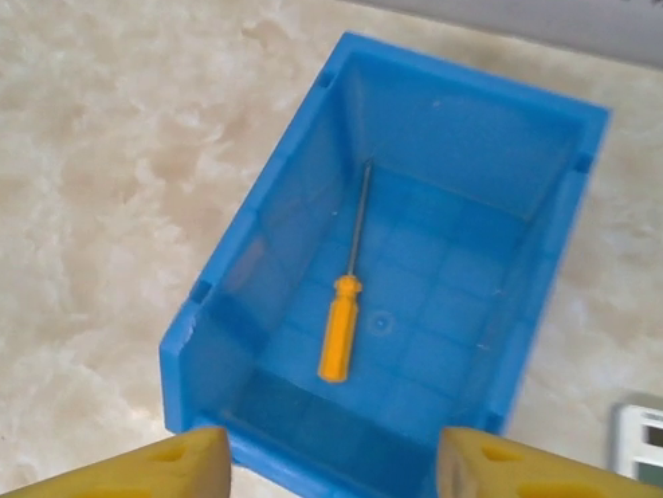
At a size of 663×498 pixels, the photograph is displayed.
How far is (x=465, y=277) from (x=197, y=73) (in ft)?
0.93

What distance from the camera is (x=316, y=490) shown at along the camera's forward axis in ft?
0.87

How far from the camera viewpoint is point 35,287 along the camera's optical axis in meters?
0.39

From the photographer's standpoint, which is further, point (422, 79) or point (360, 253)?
point (360, 253)

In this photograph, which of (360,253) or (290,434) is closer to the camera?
(290,434)

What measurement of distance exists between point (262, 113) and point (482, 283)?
0.718ft

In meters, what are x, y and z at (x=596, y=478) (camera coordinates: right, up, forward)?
(0.036, -0.031, 0.070)

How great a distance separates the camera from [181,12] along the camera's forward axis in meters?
0.48

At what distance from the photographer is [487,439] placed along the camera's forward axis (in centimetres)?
8.3

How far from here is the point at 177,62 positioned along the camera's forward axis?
45.9 cm

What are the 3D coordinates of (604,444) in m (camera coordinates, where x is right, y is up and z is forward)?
(0.162, -0.116, 0.308)

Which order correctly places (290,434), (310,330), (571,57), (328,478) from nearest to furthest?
(328,478)
(290,434)
(310,330)
(571,57)

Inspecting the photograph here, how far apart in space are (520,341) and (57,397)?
0.30 metres

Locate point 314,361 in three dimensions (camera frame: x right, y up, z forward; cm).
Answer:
(-1.1, -7.3, 34.3)

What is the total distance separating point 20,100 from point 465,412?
0.44 meters

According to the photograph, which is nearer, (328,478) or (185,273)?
(328,478)

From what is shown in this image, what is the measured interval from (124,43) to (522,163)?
14.35 inches

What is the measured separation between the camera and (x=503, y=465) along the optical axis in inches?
2.94

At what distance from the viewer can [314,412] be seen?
0.33 meters

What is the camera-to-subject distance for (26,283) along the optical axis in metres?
0.39

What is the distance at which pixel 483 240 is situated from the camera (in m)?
0.36

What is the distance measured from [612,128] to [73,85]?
0.44m

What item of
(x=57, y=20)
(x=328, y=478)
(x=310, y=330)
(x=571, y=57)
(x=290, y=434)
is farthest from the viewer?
(x=57, y=20)
